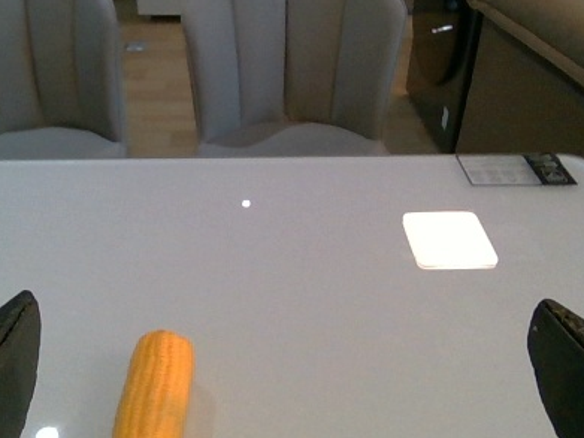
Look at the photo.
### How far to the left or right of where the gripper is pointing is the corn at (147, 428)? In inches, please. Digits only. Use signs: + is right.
-2.7

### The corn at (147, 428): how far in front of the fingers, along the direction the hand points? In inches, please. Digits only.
7.7

